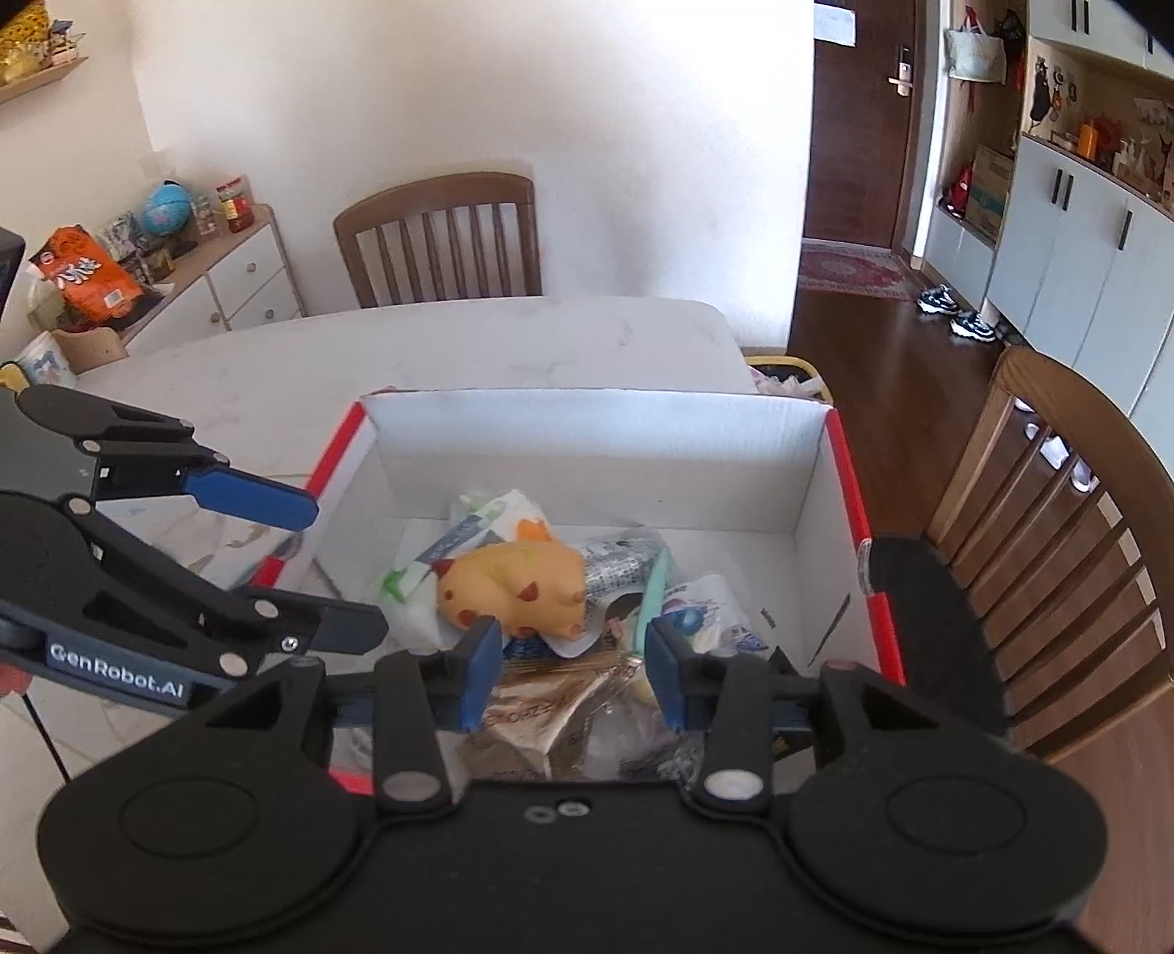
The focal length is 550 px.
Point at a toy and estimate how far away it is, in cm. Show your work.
Pixel: (527, 584)
Opposite edges: (438, 582), (585, 592)
Apparent size = sqrt((585 - 438)**2 + (592 - 582)**2) = 147 px
Real size ~ 7.0 cm
Depth = focal length * real size / apparent size = 550 * 7.0 / 147 = 26.2 cm
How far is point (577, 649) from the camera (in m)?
0.273
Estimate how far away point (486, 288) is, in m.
1.203
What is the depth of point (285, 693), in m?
0.074
